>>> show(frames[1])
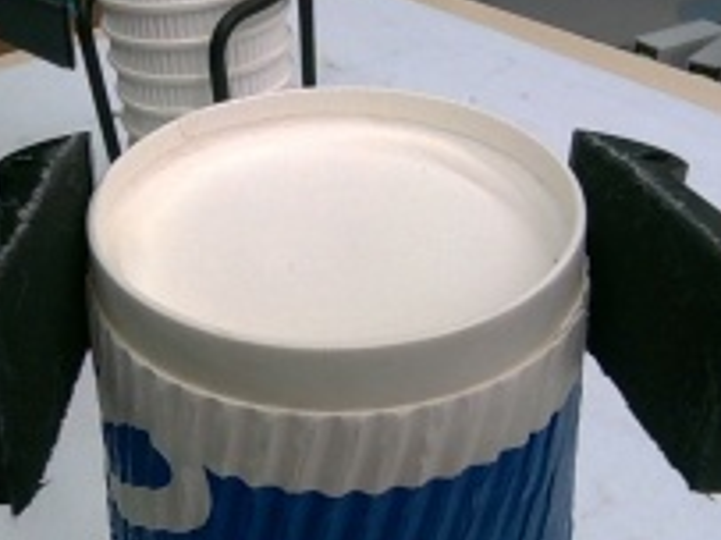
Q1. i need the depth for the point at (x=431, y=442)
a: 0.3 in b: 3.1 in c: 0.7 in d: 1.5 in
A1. b: 3.1 in

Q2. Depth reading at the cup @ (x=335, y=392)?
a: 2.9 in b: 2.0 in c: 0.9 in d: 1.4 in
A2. a: 2.9 in

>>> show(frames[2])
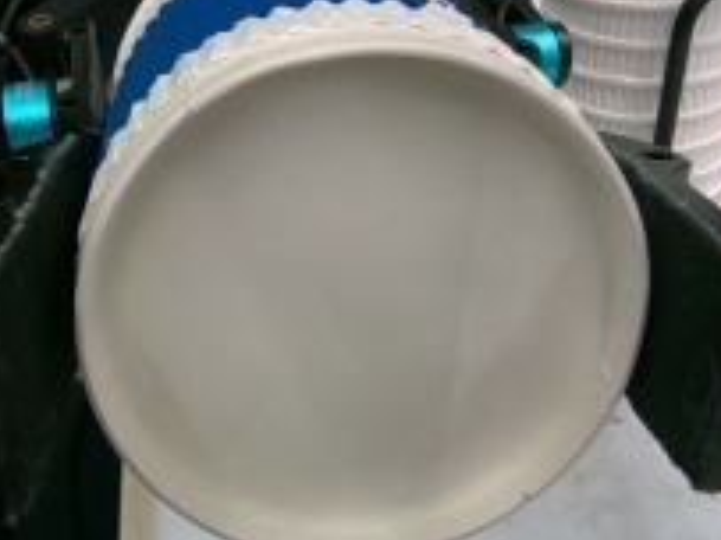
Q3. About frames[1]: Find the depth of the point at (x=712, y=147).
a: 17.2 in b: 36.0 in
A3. a: 17.2 in

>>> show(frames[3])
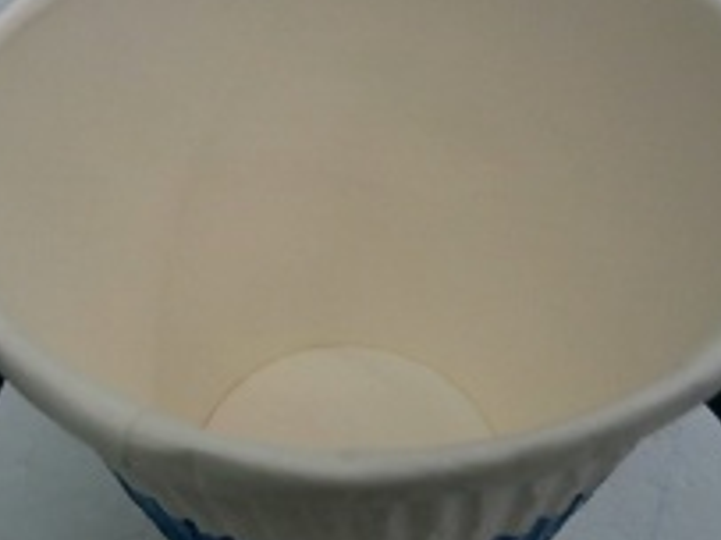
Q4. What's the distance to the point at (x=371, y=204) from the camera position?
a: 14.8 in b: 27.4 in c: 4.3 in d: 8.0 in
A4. c: 4.3 in

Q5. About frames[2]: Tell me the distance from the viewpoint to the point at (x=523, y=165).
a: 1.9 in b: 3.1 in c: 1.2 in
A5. b: 3.1 in

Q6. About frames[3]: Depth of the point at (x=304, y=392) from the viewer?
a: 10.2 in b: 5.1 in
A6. b: 5.1 in

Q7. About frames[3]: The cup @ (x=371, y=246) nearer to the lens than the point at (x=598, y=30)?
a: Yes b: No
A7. b: No

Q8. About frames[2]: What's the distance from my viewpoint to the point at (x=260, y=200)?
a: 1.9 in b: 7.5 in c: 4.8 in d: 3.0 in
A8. d: 3.0 in

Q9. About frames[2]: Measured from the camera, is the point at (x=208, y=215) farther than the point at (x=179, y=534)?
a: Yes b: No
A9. b: No

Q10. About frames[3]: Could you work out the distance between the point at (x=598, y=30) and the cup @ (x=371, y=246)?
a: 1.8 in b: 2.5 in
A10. a: 1.8 in

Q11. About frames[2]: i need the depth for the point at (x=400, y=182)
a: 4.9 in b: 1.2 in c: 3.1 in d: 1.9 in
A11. c: 3.1 in

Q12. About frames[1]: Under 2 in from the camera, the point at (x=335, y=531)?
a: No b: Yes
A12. a: No

